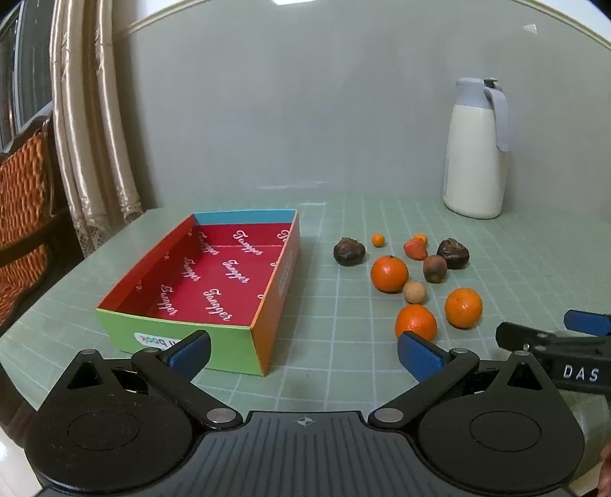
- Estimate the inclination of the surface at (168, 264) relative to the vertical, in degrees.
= 4
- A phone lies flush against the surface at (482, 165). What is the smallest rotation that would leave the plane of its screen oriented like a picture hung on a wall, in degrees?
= 1
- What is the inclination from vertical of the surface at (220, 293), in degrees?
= 90
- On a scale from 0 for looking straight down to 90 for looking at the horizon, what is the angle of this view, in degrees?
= 62
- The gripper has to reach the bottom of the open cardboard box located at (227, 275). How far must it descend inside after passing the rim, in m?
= 0.056
